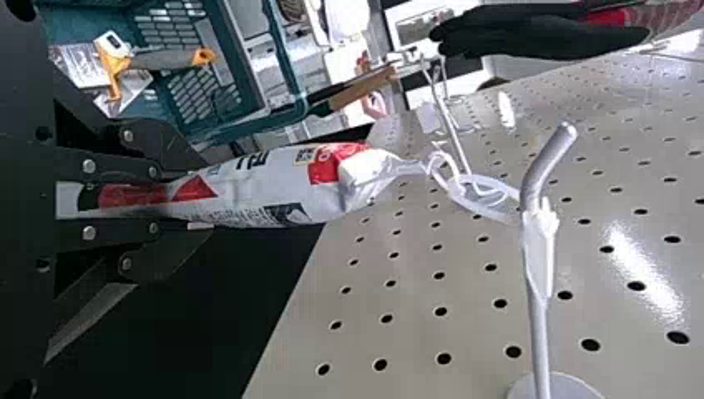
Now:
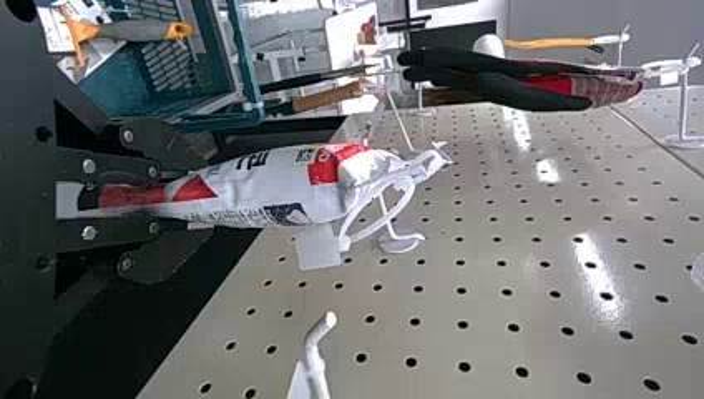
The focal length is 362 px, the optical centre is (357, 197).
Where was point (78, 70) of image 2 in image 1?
[114, 105]
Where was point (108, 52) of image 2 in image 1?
[138, 89]
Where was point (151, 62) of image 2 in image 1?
[179, 94]
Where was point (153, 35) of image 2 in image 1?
[180, 63]
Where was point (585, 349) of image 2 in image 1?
out of view
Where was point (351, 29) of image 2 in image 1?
[348, 63]
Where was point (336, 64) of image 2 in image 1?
hidden
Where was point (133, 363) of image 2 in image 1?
[226, 366]
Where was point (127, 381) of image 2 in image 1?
[224, 384]
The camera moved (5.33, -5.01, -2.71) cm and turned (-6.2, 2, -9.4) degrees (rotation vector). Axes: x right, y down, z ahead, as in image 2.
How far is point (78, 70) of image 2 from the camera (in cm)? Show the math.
In image 1: (114, 105)
Lens distortion: small
With the camera's turn undone = (114, 105) rotated by (6.2, -2, 9.4) degrees = (108, 16)
Shift in y = 16 - 70 = -54 px
Pixels from centre = 16 - 197 = -181 px
Depth = (focal length * move down - pixels from centre * move ahead) / shift = (362 * (-5.01) - (-181) * (-2.71)) / (-54) = (-1813.62 - 490.51) / (-54) = -2304.13 / (-54) = 42.7 cm
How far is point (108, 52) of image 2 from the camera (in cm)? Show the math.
In image 1: (138, 89)
Lens distortion: small
With the camera's turn undone = (138, 89) rotated by (6.2, -2, 9.4) degrees = (135, 3)
Shift in y = 3 - 52 = -49 px
Pixels from centre = 3 - 197 = -194 px
Depth = (focal length * move down - pixels from centre * move ahead) / shift = (362 * (-5.01) - (-194) * (-2.71)) / (-49) = (-1813.62 - 525.74) / (-49) = -2339.36 / (-49) = 47.7 cm
